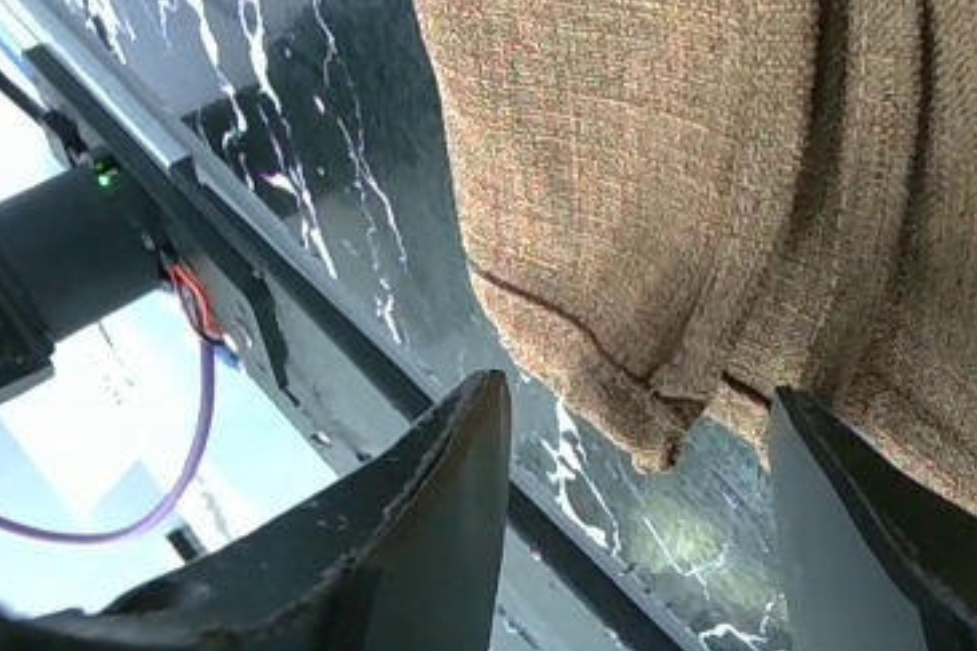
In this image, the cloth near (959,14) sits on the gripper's right.
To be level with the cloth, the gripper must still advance 6 millimetres.
